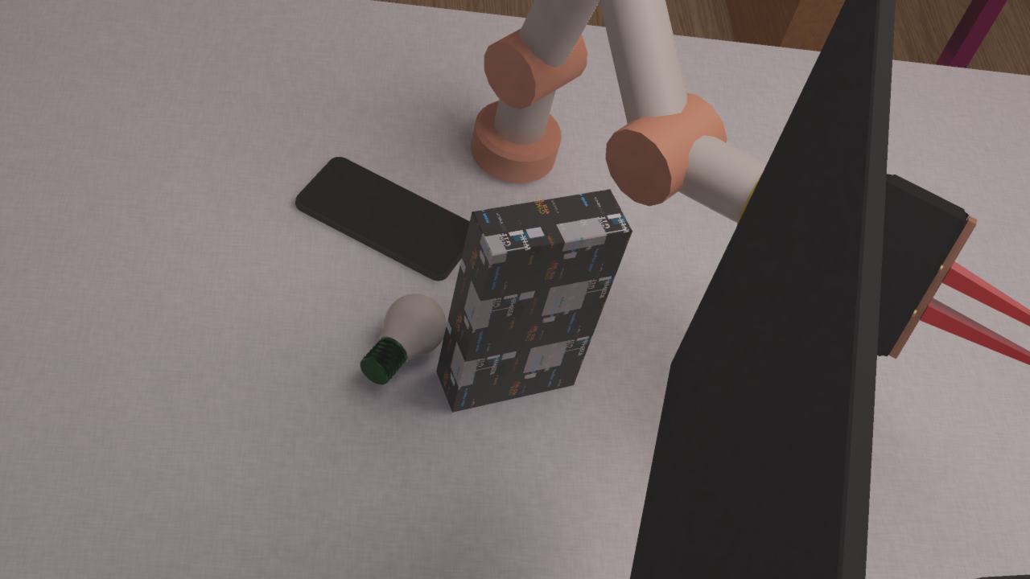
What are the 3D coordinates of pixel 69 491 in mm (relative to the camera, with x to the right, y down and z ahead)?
(-300, 136, 829)

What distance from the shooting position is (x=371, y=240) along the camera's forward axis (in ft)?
3.284

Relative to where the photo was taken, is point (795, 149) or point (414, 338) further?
point (414, 338)

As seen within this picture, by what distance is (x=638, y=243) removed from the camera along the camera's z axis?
1062 mm

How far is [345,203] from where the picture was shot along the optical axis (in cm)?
102.0

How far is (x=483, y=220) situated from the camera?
0.795 m

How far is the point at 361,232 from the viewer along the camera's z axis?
100.4 cm

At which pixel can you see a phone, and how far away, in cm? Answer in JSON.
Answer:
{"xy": [385, 217], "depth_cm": 101.9}

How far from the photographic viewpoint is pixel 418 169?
107.1cm

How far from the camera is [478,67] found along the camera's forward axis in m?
1.167

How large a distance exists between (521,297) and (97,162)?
40.7 cm

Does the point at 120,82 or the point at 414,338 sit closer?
the point at 414,338

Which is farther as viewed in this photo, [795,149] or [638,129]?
[638,129]

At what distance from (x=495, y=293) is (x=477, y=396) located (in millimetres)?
128

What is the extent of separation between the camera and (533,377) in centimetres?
92.3

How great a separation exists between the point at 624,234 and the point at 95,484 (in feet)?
1.301

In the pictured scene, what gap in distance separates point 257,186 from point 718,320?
0.489 metres

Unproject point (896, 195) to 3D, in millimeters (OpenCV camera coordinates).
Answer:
(245, -60, 792)
